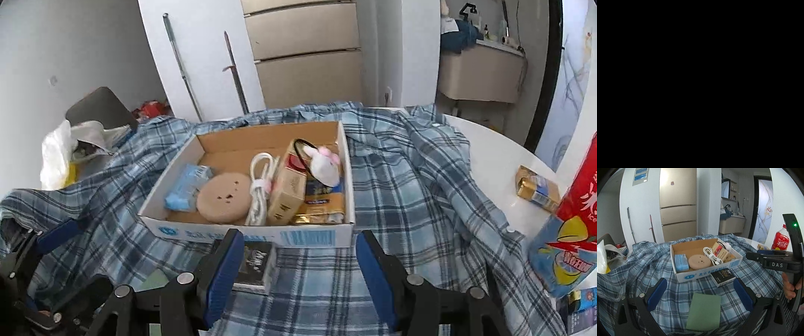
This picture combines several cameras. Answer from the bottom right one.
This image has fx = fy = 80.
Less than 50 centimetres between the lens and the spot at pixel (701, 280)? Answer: Yes
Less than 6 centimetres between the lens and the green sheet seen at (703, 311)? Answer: No
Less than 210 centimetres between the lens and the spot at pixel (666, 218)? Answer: Yes
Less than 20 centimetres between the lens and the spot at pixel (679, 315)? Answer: Yes
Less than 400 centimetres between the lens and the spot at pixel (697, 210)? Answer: Yes
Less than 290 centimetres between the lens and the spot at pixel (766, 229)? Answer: Yes
